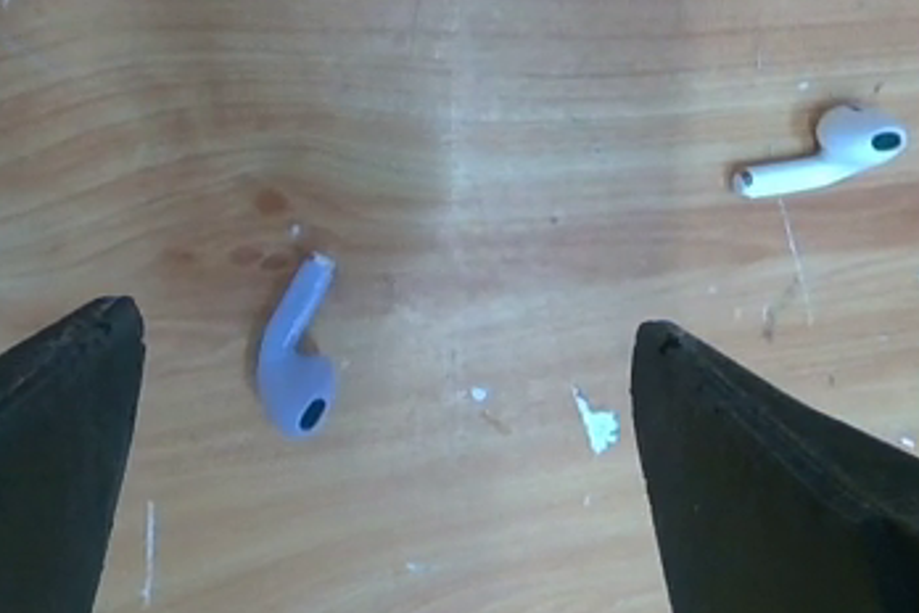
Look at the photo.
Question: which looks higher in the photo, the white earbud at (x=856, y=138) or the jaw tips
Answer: The white earbud at (x=856, y=138) is higher in the photo.

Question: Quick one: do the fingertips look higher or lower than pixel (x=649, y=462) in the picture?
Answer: In the picture, the fingertips appear higher than pixel (x=649, y=462).

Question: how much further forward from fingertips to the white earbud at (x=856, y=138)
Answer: The white earbud at (x=856, y=138) lies ahead of the gripper tips, along the gripper axis, by 57 millimeters.

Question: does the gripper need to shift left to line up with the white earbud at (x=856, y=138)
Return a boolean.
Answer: false

